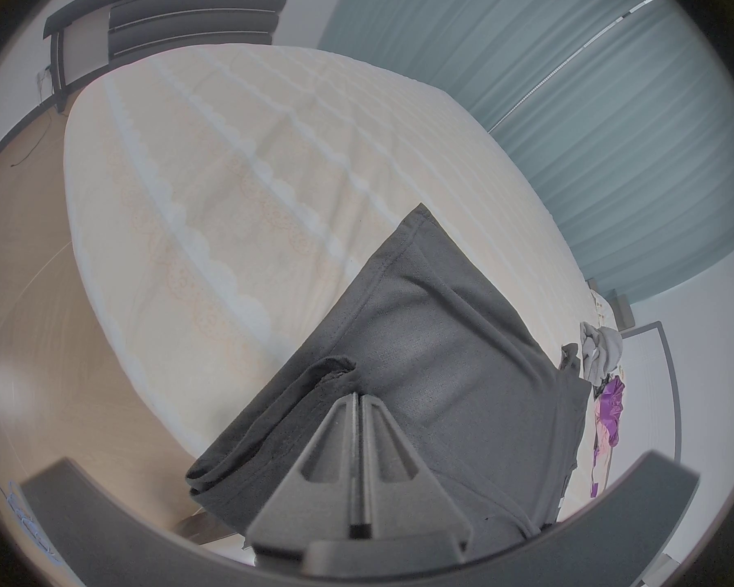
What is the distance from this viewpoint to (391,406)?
0.129m

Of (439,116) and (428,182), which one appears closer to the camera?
(428,182)

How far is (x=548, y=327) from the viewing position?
317 millimetres

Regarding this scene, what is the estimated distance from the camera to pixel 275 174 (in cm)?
14.9

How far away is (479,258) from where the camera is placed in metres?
0.254

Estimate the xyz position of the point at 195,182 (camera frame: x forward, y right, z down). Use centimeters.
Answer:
(11.3, -12.2, -7.9)

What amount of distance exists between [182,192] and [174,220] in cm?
2.4

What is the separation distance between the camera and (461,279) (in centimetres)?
19.4

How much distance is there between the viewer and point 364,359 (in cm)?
13.2

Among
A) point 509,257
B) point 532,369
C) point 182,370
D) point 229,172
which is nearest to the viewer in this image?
point 182,370

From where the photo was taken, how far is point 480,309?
0.191 m

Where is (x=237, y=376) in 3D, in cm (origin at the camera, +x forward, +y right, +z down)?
(9.9, -7.0, 4.5)

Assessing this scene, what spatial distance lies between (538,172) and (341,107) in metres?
1.506

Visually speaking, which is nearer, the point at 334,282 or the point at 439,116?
the point at 334,282

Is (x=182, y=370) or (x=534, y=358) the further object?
(x=534, y=358)

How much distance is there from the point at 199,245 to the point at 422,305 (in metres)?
0.164

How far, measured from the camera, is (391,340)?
14.5 centimetres

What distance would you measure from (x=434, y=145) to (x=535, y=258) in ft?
1.074

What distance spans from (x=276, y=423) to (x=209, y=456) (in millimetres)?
40

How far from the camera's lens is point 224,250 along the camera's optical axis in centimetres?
11.4

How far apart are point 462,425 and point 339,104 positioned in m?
0.406

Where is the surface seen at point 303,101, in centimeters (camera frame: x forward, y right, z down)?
(20.2, -7.9, -24.2)

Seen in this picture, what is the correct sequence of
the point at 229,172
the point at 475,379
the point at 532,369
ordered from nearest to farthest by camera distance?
1. the point at 229,172
2. the point at 475,379
3. the point at 532,369
